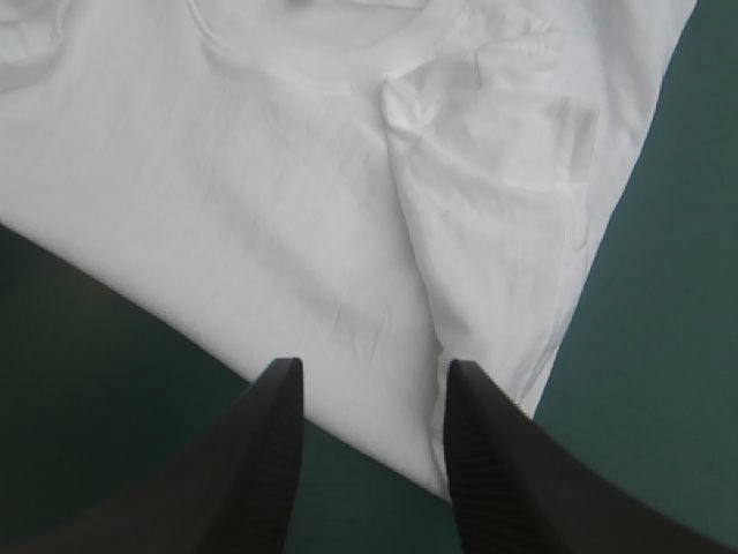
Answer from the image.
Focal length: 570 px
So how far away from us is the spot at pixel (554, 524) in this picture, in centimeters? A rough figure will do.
7
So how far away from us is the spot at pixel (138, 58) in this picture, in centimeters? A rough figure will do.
34
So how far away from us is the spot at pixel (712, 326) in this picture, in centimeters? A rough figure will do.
28
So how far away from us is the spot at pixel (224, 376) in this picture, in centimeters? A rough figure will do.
30
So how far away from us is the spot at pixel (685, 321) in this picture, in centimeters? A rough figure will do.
28
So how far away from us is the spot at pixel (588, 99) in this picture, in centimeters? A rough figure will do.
31
